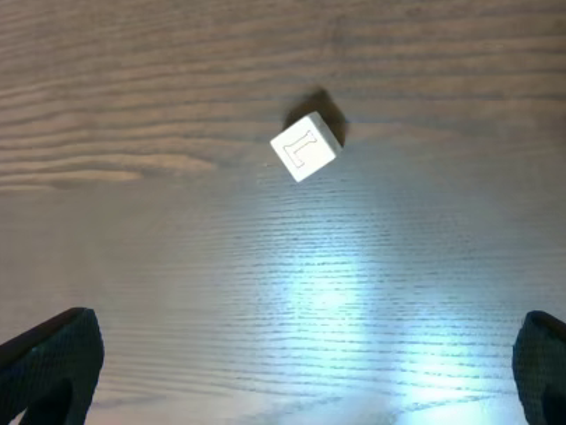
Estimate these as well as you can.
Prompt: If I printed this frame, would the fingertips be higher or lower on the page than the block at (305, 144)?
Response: lower

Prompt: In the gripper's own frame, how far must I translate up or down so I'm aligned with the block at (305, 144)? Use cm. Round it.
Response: down by 3 centimetres

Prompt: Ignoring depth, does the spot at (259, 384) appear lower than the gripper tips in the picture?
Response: yes

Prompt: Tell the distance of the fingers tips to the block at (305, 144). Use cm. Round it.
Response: 18 centimetres

